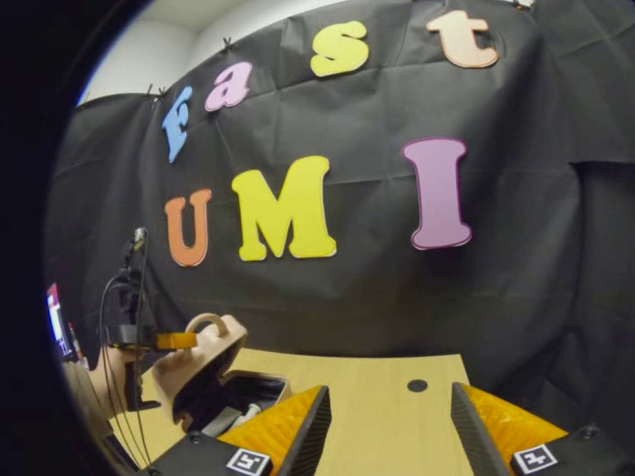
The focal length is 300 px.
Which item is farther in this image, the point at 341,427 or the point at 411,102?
the point at 411,102

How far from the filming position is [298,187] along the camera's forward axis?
86.4 cm

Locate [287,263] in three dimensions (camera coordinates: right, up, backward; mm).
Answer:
(-90, -85, -905)

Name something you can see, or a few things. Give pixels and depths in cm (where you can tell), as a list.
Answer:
- suitcase [207,362]
- handle [207,317]
- light wooden table [371,400]: 64.2 cm
- screen [54,318]

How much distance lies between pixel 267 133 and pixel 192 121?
0.407m

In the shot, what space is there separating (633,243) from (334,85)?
97.8cm

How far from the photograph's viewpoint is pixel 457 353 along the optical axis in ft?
2.502

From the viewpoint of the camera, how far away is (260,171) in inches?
36.14

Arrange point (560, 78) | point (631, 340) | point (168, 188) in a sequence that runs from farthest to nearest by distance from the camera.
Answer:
point (168, 188) > point (560, 78) > point (631, 340)

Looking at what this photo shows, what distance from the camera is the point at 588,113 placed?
51.0cm

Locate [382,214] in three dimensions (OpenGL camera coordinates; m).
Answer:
(0.171, 0.073, -0.785)

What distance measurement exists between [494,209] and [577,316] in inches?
19.29

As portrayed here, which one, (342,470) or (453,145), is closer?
(342,470)

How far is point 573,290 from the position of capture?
642mm

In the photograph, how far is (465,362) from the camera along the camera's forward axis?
29.81 inches

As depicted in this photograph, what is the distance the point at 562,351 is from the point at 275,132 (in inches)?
48.47

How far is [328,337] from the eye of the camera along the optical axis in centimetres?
88.9

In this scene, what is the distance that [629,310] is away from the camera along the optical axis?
1.445 feet
